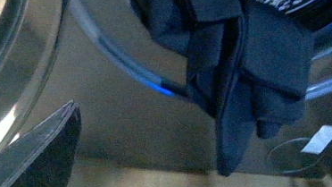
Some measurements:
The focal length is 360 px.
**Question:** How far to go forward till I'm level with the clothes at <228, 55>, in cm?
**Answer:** Approx. 27.9 centimetres.

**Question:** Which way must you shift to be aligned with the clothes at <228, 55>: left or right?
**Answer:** Right.

